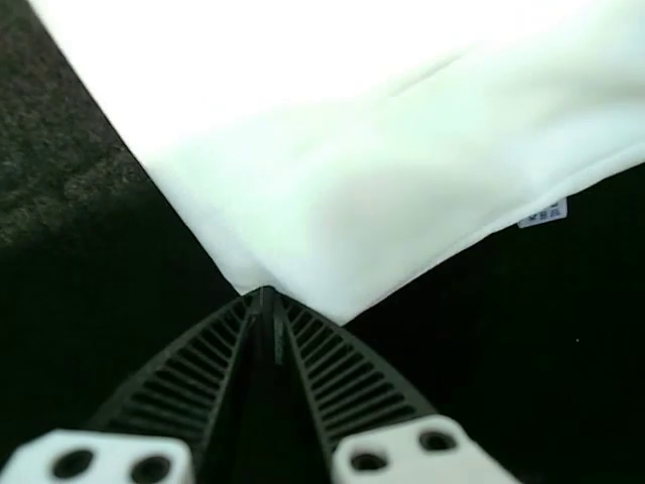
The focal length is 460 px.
Which is closer to where the photo was taken from, the surface at column 406, row 87 or the surface at column 357, row 465?
The nearer one is the surface at column 357, row 465.
Let me know the depth of the surface at column 92, row 394. (in millimeters)
169 mm.
How far from the camera would you say the surface at column 575, row 126 is? (in millimeters)
That's 136 mm.
Compute the norm of the vector from the surface at column 357, row 465 to the surface at column 575, row 126. (in millimeters)
I get 117 mm.
How far is the surface at column 175, row 391 from where the picture was taken? (in millimeters)
It's about 90 mm away.
How far does the surface at column 175, row 391 sit from the surface at column 309, row 61? (in millimeters)
About 94 mm.
